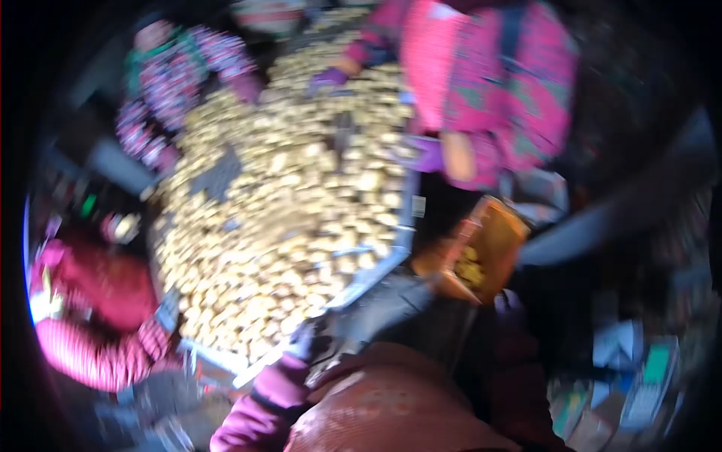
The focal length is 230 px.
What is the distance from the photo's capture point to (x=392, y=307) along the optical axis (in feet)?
3.92

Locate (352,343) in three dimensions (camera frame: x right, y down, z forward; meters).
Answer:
(-0.126, 0.569, 1.155)

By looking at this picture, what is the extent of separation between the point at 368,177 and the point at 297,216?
194 mm

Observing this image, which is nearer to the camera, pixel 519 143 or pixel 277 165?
pixel 519 143

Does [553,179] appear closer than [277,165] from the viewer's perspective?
No

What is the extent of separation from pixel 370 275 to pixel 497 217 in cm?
50.5

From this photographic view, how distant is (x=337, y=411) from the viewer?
0.707ft

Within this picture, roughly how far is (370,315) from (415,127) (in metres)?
0.94

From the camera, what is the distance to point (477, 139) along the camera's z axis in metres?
0.39

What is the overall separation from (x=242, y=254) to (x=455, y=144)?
560 millimetres

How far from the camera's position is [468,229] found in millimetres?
658

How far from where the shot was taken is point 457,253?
675 millimetres

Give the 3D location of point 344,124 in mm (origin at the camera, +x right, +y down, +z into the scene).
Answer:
(-92, -332, 614)

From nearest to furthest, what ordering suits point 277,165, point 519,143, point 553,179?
point 519,143, point 277,165, point 553,179

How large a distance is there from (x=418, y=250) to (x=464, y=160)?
2.635 ft

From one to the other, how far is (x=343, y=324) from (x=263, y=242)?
790mm

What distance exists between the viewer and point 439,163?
0.44 meters

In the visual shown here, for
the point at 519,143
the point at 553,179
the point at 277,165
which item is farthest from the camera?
the point at 553,179

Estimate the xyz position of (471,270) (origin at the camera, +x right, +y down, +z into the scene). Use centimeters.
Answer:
(42.0, 14.3, 95.4)

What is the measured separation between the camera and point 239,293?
1.685ft

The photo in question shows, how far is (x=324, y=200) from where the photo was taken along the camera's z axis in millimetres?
532

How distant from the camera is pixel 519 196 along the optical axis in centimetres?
82.0
